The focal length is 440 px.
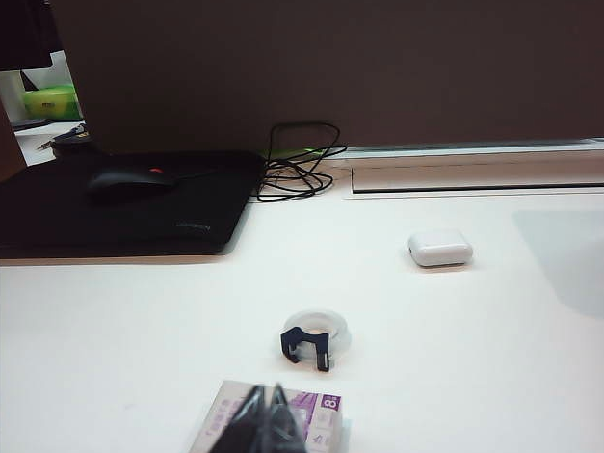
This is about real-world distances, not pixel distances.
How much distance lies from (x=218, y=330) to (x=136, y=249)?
0.159 metres

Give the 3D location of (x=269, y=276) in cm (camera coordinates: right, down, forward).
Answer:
(-3.1, 4.7, 41.4)

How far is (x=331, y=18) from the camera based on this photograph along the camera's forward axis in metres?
0.578

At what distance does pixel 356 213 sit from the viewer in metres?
0.518

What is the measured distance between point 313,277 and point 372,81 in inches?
13.24

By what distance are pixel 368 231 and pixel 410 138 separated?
23.9 cm

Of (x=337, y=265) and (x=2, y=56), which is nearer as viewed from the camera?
(x=337, y=265)

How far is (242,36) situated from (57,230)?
0.343m

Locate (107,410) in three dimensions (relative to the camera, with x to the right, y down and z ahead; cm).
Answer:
(-12.8, 12.1, 29.2)

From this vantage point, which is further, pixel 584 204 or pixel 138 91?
pixel 138 91

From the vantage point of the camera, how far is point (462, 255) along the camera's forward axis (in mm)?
400

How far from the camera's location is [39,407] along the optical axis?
298 mm

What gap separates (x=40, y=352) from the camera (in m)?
0.345

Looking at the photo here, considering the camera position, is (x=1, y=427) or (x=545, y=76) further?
(x=545, y=76)

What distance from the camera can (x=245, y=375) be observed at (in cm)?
30.9

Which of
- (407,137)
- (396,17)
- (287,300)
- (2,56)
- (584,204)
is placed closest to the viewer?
(287,300)

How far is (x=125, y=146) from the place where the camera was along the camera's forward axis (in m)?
0.706

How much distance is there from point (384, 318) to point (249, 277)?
13.5 cm

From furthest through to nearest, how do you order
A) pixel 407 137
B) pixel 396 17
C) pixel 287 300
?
pixel 407 137 → pixel 396 17 → pixel 287 300

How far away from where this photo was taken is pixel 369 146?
664mm

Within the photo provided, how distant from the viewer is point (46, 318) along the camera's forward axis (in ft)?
1.253

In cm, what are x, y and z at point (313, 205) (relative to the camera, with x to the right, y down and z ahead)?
(1.4, -2.6, 54.5)

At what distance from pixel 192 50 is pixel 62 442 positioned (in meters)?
0.513
